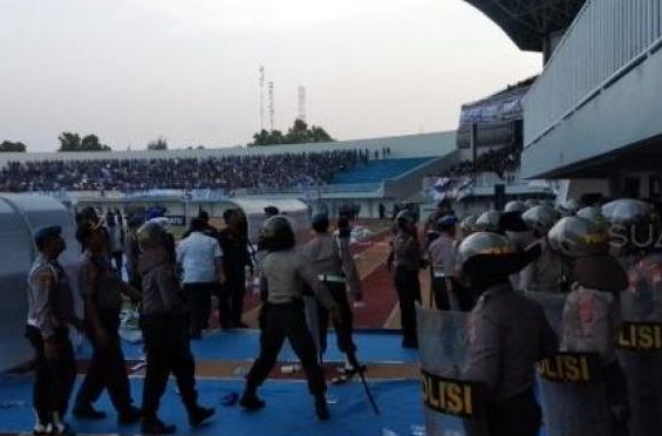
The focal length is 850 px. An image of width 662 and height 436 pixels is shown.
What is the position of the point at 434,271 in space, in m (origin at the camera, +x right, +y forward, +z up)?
(1.43, 11.78, -0.74)

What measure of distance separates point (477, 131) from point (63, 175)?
3889 cm

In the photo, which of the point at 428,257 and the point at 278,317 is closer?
the point at 278,317

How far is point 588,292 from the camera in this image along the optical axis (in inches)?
179

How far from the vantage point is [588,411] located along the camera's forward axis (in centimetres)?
438

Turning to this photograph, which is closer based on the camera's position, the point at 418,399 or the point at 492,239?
the point at 492,239

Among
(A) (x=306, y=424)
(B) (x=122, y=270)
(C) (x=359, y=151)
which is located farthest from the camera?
(C) (x=359, y=151)

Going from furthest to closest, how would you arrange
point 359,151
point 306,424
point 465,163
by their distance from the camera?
point 359,151, point 465,163, point 306,424

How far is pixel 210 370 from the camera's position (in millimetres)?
10547

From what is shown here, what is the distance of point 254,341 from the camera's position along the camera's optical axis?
12.7 m

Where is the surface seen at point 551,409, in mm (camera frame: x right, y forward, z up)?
(1177, 4544, -1024)

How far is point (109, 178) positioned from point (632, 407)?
75547mm

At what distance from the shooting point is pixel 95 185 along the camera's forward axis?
74.2 meters

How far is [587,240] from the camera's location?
482 cm

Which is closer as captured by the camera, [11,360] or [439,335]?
[439,335]

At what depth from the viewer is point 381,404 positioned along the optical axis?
28.0ft

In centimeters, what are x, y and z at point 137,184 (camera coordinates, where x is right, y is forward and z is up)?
(-1738, 7590, 300)

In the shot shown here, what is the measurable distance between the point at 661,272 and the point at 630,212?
63 cm

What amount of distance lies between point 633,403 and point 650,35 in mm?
4235

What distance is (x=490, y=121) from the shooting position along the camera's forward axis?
187 ft

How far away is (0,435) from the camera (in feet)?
25.1

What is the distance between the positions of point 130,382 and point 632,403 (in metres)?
6.55

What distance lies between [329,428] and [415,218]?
18.8 feet
